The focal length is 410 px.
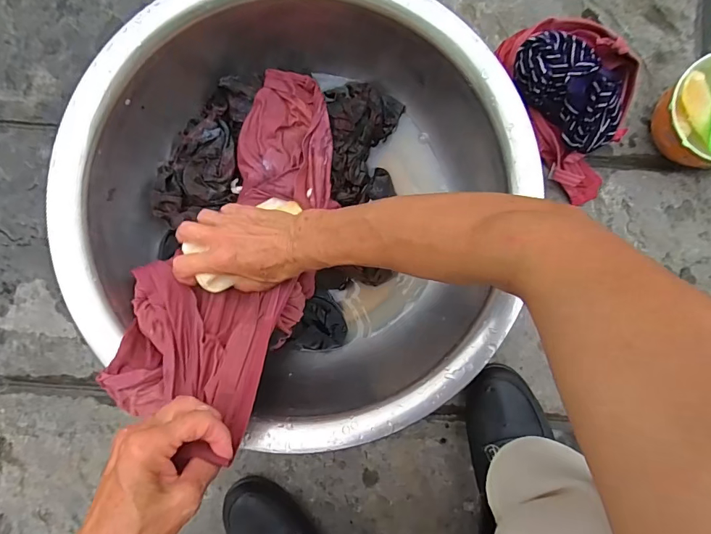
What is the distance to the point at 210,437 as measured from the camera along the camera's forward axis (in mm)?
286

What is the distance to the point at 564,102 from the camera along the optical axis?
1.415ft

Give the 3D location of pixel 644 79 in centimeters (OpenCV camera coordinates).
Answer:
(34.2, -22.2, 49.0)

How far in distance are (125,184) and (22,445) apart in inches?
13.40

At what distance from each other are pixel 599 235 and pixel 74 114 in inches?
16.51

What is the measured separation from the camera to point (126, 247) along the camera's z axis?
0.418m

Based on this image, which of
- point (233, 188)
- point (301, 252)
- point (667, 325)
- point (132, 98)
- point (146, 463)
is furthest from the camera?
point (233, 188)

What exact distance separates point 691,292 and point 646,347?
3.2 cm

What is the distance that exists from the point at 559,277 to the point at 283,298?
0.250 m

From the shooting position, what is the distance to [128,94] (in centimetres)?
38.7

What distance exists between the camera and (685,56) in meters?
0.487

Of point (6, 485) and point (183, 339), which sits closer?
point (183, 339)

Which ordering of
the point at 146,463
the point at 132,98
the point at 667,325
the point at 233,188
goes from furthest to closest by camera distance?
the point at 233,188 → the point at 132,98 → the point at 146,463 → the point at 667,325

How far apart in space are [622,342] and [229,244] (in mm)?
298

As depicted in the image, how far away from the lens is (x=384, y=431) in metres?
0.361

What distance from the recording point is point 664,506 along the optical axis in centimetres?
12.4

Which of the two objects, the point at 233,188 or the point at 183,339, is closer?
the point at 183,339

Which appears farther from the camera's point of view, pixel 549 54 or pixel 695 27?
pixel 695 27

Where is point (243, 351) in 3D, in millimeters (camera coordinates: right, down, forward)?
(-99, 75, 365)

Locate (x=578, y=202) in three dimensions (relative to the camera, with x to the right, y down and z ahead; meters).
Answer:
(0.261, -0.075, 0.484)

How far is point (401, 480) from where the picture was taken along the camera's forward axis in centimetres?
48.2

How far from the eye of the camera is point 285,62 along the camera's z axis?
0.464 m

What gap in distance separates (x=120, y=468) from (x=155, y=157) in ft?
1.030
